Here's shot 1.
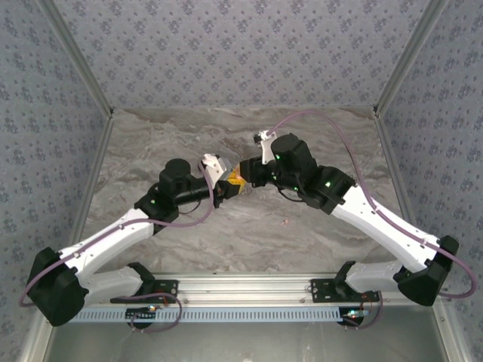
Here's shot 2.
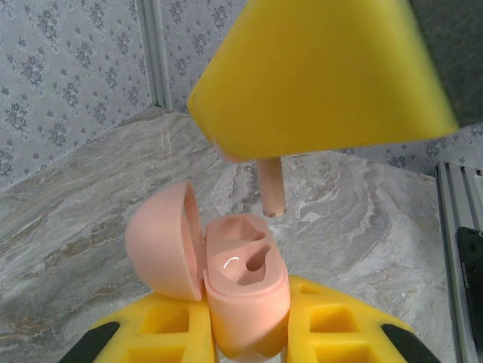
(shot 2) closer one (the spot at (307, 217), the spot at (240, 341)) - the spot at (240, 341)
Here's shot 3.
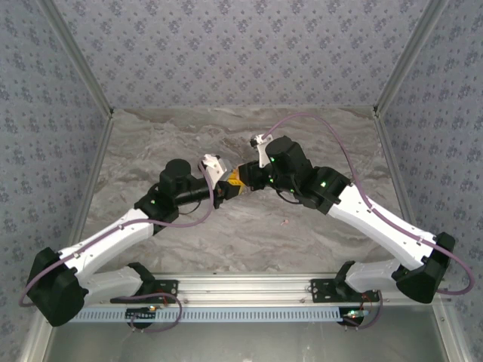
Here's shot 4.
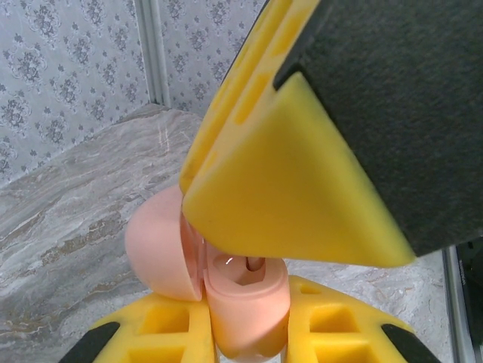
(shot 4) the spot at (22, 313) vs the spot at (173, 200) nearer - the spot at (173, 200)
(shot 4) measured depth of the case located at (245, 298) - 6.2 centimetres
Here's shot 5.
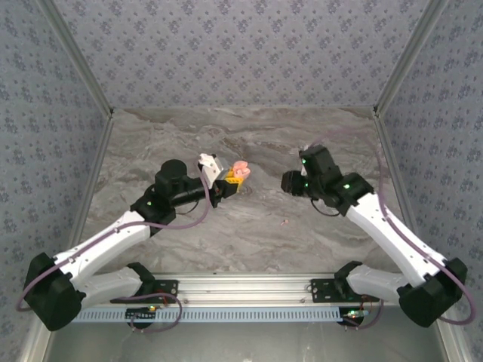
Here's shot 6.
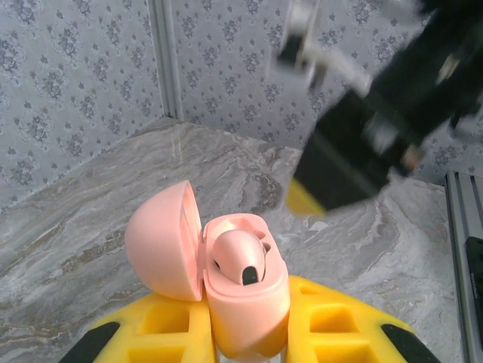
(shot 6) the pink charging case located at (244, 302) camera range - 6.3 centimetres
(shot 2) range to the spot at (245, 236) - 9.6 centimetres
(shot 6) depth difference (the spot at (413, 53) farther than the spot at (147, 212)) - 11.0 centimetres
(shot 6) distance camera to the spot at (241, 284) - 6.7 centimetres
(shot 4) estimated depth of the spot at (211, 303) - 6.5 centimetres
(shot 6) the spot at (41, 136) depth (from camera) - 56.1 centimetres
